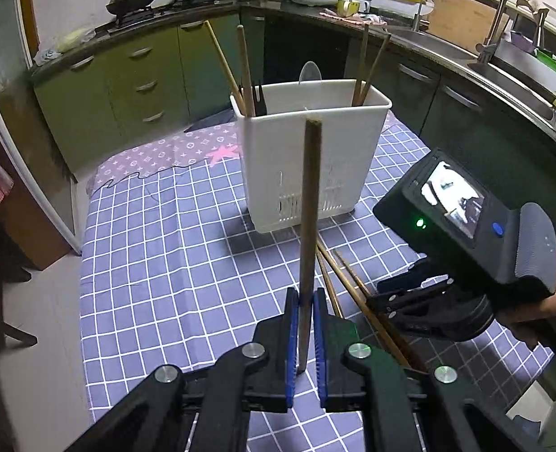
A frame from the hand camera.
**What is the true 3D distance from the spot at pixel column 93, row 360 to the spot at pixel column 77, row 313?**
104.1 centimetres

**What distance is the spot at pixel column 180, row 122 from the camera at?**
168.3 centimetres

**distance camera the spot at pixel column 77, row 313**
95.5 centimetres

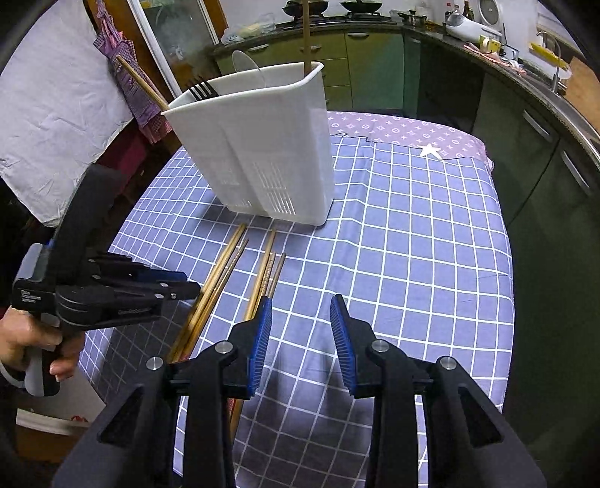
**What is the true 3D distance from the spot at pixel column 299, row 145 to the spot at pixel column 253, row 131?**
3.7 centimetres

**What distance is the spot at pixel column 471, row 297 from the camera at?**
17.5 centimetres

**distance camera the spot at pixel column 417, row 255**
21.1 centimetres

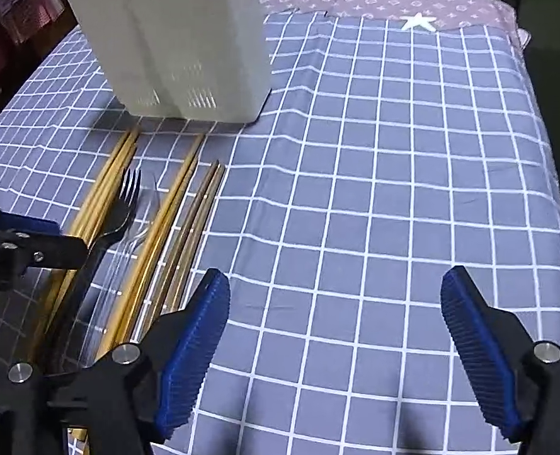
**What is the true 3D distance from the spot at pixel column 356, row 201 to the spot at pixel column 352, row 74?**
13.3 centimetres

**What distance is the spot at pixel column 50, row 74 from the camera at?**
41.7 centimetres

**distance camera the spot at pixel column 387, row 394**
18.4 centimetres

